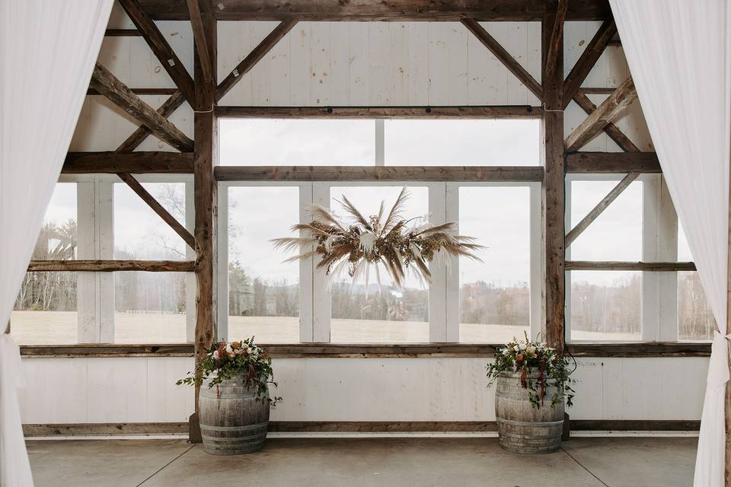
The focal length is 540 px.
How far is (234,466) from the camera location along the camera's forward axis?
15.5ft

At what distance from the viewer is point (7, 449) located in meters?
2.75

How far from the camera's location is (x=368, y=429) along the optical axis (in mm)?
5703

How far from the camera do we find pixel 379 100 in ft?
19.5

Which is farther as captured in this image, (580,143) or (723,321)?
(580,143)

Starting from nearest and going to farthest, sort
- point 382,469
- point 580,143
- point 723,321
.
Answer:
1. point 723,321
2. point 382,469
3. point 580,143

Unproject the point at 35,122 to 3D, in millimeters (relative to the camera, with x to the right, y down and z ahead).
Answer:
(-1725, -631, 2838)

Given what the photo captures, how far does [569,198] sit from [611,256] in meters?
0.79

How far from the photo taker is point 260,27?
5.91 meters

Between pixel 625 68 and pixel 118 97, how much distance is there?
516 cm

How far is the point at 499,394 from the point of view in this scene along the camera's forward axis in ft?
17.0

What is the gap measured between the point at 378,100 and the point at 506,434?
366cm

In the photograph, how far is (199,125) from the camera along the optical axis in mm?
5699

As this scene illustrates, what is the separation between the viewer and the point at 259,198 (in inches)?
235

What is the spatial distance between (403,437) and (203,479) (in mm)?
2103

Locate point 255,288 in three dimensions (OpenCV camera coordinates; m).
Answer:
(-1.20, 0.50, 5.94)

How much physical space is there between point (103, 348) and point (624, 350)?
18.1ft

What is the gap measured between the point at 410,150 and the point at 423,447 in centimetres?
311

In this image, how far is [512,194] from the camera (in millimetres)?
5984

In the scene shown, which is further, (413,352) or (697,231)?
(413,352)

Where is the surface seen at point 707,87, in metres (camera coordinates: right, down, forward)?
(1.88, -0.85, 2.98)

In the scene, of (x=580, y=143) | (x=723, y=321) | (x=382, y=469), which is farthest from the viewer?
(x=580, y=143)

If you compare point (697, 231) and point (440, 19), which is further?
point (440, 19)
